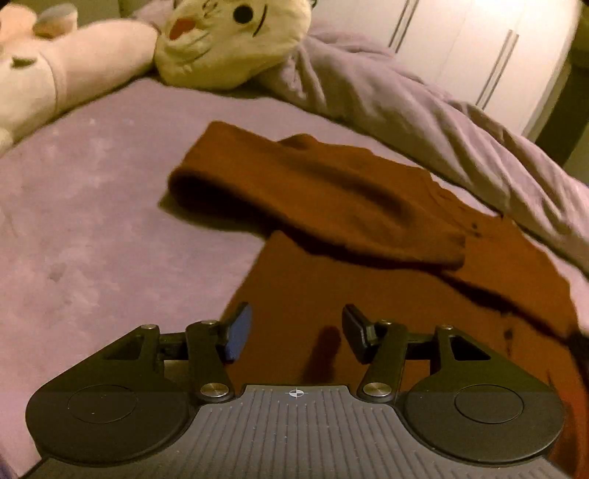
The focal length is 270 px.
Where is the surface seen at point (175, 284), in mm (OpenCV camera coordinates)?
(-78, 27, 165)

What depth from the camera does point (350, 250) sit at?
0.21 m

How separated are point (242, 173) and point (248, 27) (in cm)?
34.1

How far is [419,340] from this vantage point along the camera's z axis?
93 mm

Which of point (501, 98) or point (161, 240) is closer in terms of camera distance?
point (161, 240)

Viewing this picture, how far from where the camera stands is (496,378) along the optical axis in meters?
0.05

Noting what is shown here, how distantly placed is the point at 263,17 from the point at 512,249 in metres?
0.54

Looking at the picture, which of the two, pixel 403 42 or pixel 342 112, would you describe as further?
pixel 403 42

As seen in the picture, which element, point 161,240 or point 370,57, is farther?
point 370,57

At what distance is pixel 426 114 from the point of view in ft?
1.36

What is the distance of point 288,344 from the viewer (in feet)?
0.47

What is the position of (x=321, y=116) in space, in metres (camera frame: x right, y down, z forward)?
(0.047, -0.229, 0.461)

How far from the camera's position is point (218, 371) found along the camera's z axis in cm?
6.8

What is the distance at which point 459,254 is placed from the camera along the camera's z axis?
0.23m

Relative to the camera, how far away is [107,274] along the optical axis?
5.99 inches

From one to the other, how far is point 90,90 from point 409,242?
1.537ft

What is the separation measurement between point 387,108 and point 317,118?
0.13 metres
